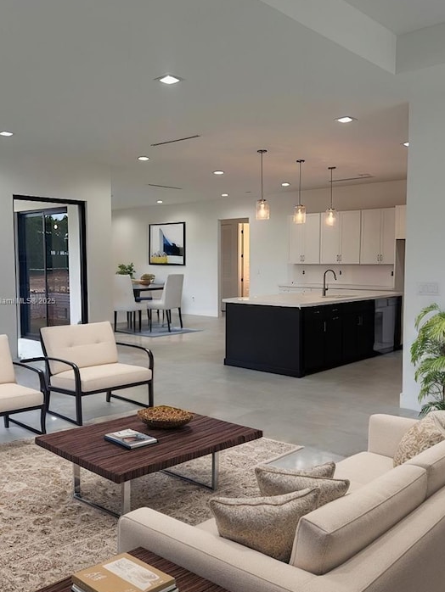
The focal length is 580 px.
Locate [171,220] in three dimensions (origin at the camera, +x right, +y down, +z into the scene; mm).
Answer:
(-1235, -1834, 14202)

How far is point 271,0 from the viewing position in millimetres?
3265

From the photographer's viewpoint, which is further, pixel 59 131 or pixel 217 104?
pixel 59 131

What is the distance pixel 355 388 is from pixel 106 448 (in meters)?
3.73

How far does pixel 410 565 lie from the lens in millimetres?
1684

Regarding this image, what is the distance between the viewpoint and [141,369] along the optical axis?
5155mm

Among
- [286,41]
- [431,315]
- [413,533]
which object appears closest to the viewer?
[413,533]

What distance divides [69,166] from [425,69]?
5.08 m

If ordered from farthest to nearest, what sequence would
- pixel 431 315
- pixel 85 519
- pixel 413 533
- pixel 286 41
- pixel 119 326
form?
1. pixel 119 326
2. pixel 431 315
3. pixel 286 41
4. pixel 85 519
5. pixel 413 533

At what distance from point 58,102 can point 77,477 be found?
3.41m

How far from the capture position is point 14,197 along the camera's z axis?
7.43 m

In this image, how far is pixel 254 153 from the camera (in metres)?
7.60

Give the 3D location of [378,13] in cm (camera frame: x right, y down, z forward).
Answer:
(111, -200, 416)

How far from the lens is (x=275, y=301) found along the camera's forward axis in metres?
7.14

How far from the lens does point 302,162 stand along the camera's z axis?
27.2 ft

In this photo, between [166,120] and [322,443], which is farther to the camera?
[166,120]

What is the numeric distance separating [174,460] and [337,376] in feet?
13.7

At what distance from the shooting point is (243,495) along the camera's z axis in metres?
3.34

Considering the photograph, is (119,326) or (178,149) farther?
(119,326)

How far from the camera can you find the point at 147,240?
1473 centimetres

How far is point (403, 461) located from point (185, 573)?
118cm

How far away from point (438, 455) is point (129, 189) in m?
9.92

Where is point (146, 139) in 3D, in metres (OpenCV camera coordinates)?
(-0.88, -1.81, 6.73)
